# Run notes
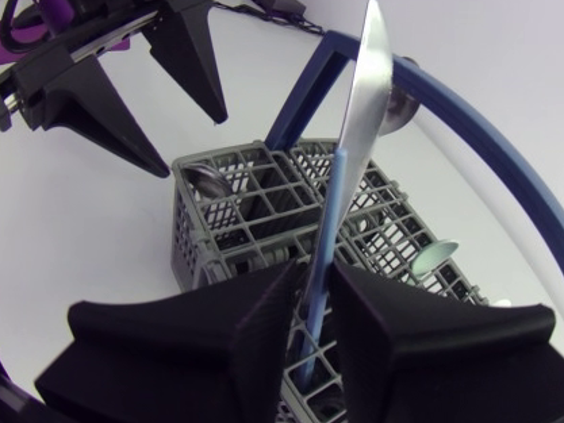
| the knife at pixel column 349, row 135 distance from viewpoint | 4.1 inches. |
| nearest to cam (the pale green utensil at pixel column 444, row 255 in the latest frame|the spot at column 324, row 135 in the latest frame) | The pale green utensil at pixel column 444, row 255 in the latest frame. |
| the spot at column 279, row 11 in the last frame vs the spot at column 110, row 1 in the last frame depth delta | 25.8 inches. |
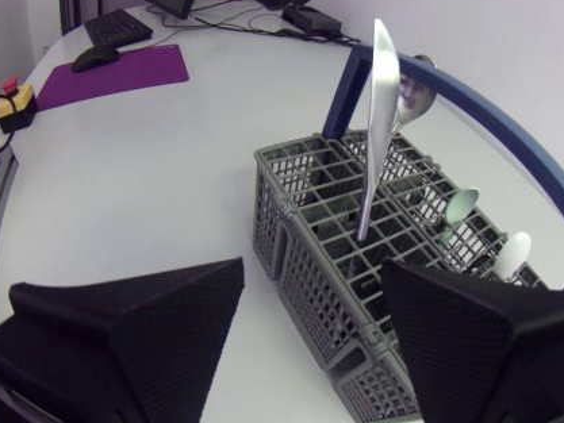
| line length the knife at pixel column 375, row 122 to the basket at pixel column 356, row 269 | 3.4 inches. |
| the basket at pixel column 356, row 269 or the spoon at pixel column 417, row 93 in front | The basket. |
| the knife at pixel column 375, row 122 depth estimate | 6.5 inches. |
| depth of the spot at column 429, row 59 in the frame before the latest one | 21.7 inches. |
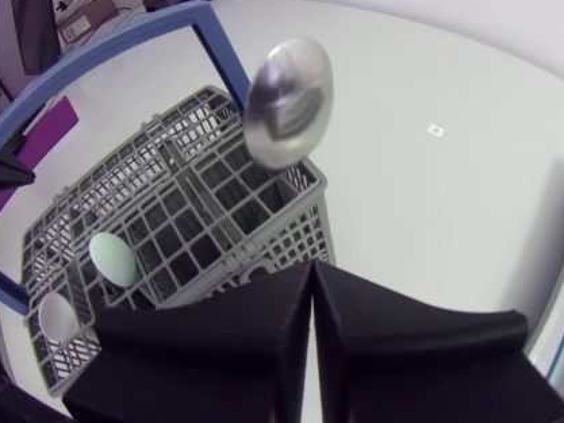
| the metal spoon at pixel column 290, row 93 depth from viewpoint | 3.6 inches. |
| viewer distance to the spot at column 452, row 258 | 9.1 inches. |
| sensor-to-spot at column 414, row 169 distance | 11.3 inches. |
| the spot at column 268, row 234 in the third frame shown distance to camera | 5.9 inches. |
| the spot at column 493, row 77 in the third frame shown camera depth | 13.1 inches. |
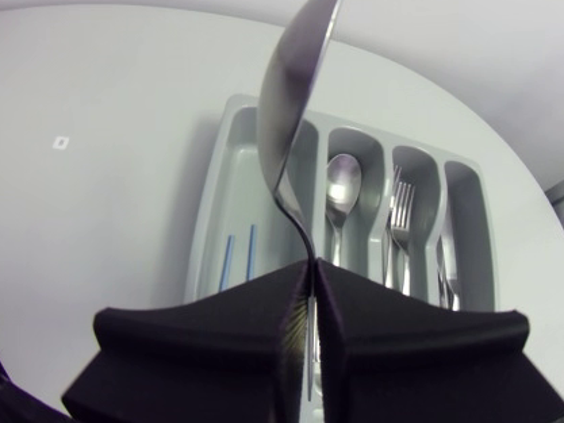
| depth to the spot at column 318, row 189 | 9.4 inches. |
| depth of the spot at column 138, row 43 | 12.9 inches. |
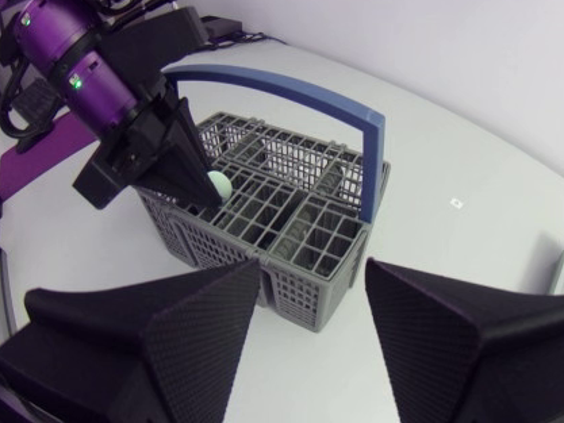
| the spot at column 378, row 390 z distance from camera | 9.9 inches. |
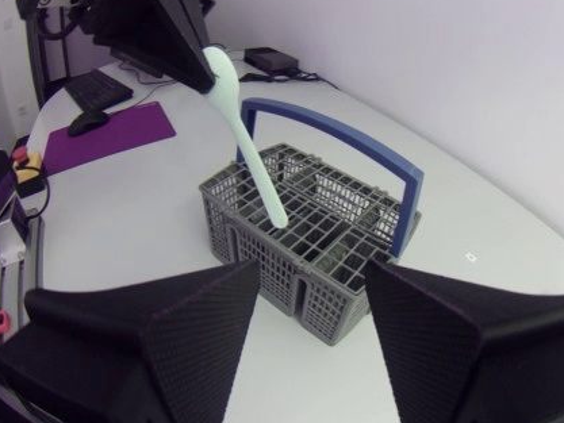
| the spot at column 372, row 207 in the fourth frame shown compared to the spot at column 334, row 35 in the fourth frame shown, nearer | The spot at column 372, row 207 in the fourth frame shown. |
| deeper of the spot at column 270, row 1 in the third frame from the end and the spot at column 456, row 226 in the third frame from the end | The spot at column 270, row 1 in the third frame from the end. |
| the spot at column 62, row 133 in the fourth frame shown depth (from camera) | 10.3 inches. |
